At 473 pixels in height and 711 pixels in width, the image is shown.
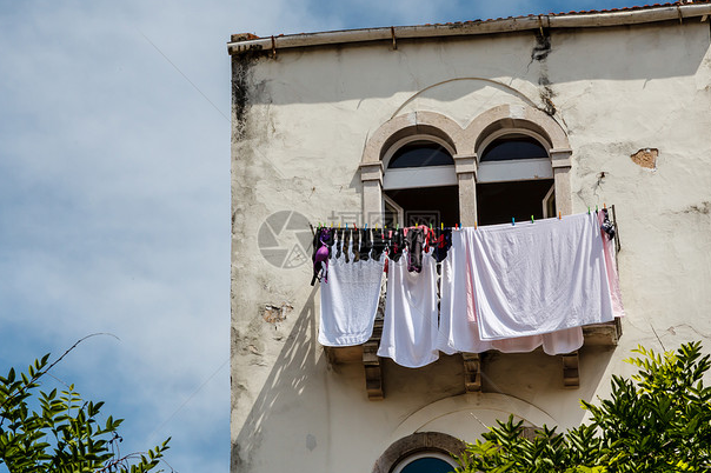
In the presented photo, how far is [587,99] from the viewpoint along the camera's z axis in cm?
2296

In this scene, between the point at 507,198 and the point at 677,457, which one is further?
the point at 507,198

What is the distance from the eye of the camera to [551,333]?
21.1m

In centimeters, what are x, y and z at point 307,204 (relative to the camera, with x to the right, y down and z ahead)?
(-66, -45, 2301)

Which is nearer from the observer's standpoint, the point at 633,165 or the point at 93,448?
the point at 93,448

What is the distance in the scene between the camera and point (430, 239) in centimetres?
2155

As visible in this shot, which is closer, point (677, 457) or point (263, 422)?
point (677, 457)

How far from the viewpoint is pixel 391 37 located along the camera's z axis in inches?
928

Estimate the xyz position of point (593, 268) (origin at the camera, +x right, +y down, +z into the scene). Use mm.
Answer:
(3023, 411, 21184)

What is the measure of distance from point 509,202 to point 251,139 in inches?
147

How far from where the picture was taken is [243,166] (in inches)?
920

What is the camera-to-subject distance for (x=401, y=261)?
2155cm

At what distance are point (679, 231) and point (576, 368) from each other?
8.02 feet

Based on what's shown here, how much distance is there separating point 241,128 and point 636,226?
5.68 metres

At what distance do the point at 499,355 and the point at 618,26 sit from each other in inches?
200

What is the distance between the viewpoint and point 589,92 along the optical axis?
23.0 metres

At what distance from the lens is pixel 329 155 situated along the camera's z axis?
76.3ft

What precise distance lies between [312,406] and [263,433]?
73cm

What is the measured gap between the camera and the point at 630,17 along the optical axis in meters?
23.1

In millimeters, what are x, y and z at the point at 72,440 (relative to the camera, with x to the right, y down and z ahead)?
(-2430, 1753, 14314)

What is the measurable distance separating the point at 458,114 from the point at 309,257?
9.54 feet
